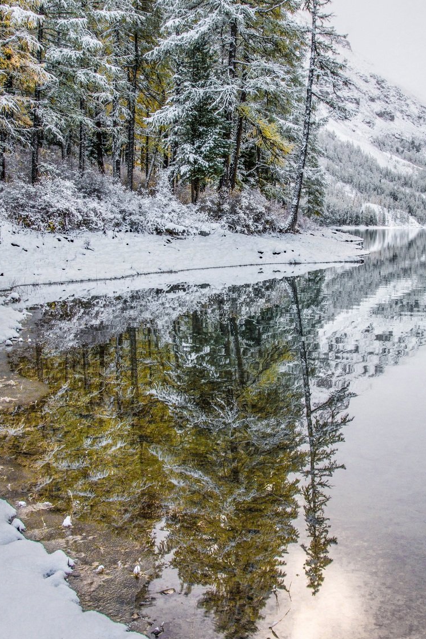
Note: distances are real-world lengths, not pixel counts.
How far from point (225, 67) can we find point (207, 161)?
4835 mm

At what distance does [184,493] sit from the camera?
520 centimetres

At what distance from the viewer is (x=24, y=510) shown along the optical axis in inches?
194

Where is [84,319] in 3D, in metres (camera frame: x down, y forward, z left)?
(-0.03, 12.87, 3.18)

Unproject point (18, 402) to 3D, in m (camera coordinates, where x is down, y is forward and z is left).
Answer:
(1.13, 7.47, 2.72)

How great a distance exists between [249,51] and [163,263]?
1331 centimetres

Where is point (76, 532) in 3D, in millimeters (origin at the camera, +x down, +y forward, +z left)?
(1779, 4622, 1148)

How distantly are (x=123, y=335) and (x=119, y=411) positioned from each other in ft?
14.2

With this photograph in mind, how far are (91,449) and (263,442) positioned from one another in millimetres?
2026

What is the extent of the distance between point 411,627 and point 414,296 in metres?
16.2

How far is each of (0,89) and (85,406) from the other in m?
17.6

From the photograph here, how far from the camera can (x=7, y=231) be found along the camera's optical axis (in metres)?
19.8

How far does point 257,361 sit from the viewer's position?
391 inches

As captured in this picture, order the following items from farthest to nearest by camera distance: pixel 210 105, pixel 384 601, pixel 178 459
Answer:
pixel 210 105 > pixel 178 459 > pixel 384 601

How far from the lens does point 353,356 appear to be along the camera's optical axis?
10444 mm

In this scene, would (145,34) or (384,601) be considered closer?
(384,601)

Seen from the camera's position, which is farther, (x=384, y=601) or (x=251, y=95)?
(x=251, y=95)

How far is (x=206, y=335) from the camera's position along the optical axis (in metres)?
11.7

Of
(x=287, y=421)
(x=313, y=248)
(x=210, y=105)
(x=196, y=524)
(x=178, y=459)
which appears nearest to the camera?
(x=196, y=524)

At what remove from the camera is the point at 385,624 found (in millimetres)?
3694

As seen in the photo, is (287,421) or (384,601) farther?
(287,421)

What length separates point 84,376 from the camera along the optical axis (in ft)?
28.5

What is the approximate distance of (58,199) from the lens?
22.3 m
